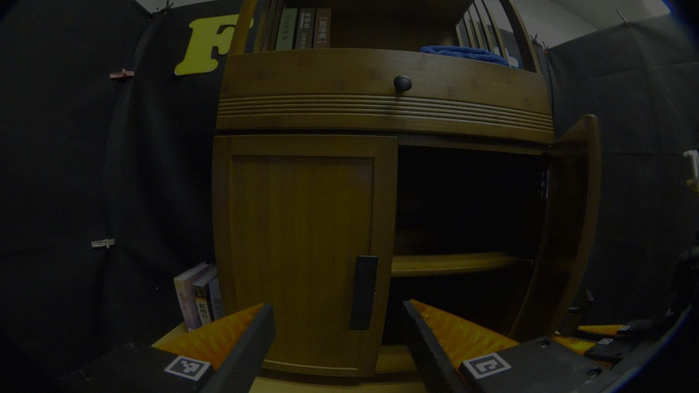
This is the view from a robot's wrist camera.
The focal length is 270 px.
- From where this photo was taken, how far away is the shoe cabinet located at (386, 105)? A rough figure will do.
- 35cm
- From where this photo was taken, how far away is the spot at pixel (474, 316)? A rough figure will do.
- 57cm
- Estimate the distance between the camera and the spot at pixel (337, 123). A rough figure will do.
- 36cm
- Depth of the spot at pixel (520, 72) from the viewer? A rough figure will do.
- 33cm
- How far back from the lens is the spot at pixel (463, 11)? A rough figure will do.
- 57cm
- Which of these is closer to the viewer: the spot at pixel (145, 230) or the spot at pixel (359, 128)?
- The spot at pixel (359, 128)
